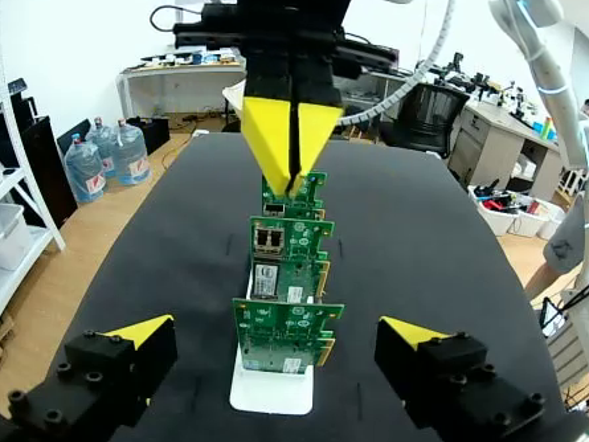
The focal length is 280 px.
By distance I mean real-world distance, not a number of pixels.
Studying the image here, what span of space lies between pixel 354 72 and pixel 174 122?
321.8 cm

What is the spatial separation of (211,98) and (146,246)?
3087mm

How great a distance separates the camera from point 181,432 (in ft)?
0.633

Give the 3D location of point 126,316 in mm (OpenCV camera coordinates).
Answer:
(-204, 119, 282)

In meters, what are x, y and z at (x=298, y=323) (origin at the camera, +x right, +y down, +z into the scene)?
(0.003, 0.065, 0.170)

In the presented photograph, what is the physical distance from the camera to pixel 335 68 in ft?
0.525

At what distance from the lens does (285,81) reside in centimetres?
12.1

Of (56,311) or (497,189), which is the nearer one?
(56,311)

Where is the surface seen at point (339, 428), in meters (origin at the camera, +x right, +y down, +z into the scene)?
(0.048, 0.201, 0.215)

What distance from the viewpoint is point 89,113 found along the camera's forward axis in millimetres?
1805

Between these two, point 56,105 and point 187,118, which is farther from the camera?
point 187,118

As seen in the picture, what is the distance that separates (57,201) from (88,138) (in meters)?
0.590

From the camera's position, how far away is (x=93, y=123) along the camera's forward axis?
6.208 ft

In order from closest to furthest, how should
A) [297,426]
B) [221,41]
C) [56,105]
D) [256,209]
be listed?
[221,41], [297,426], [256,209], [56,105]

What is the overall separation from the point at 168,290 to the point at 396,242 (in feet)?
1.137

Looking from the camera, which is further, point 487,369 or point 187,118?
point 187,118

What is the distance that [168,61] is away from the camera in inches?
83.97

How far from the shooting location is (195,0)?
7.516 ft

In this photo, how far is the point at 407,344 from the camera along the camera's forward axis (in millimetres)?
83

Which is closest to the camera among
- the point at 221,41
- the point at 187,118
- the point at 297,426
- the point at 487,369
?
the point at 487,369

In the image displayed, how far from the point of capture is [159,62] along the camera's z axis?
6.995 feet

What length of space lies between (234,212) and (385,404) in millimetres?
362

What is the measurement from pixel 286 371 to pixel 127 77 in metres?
2.856
